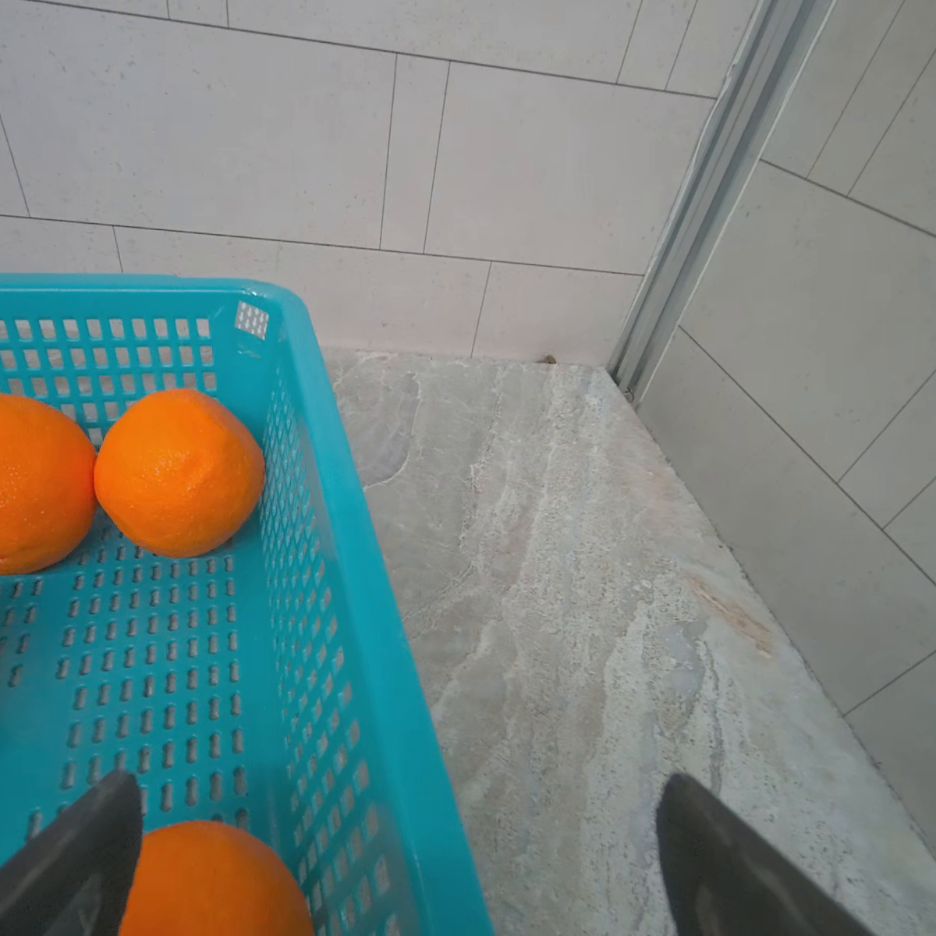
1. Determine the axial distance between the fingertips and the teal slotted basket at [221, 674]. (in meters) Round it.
0.11 m.
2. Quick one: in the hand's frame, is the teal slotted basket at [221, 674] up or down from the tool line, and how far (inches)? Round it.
3 in down.
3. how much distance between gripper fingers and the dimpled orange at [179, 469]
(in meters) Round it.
0.17 m.
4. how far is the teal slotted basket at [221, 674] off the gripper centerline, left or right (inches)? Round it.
3 in left.
